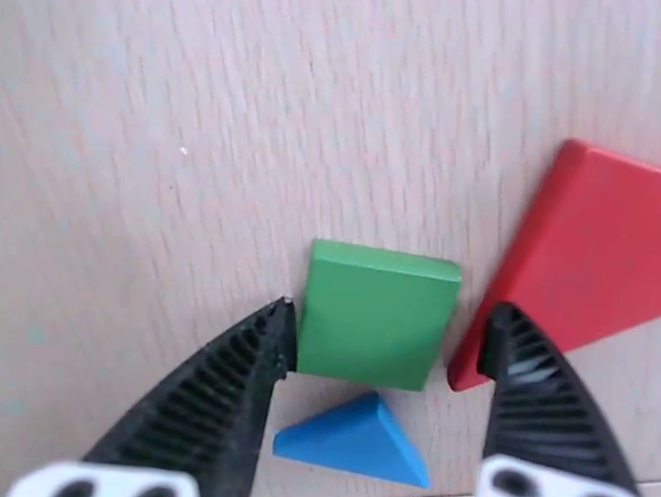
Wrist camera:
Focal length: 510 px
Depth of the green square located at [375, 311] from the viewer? Around 12.4 cm.
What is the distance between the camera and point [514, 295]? Around 12.3 cm.
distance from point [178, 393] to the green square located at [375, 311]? Around 5.0 cm.
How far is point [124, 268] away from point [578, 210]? Around 10.8 cm.
